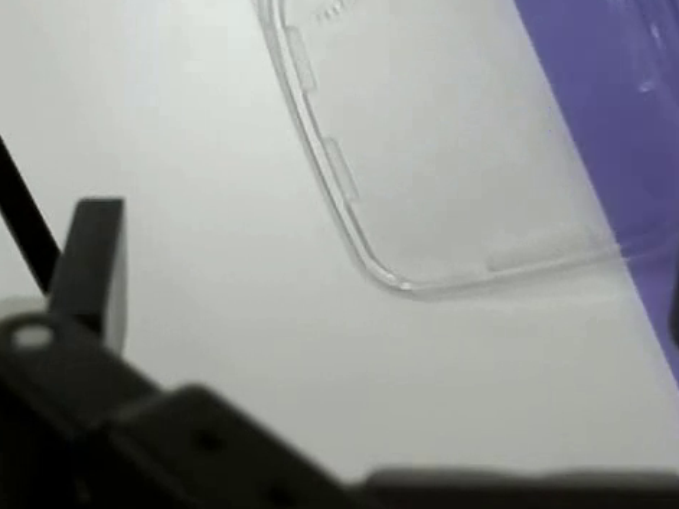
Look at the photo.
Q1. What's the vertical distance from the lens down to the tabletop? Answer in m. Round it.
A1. 0.43 meters

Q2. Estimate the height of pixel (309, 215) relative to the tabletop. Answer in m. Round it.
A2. 0.00 meters

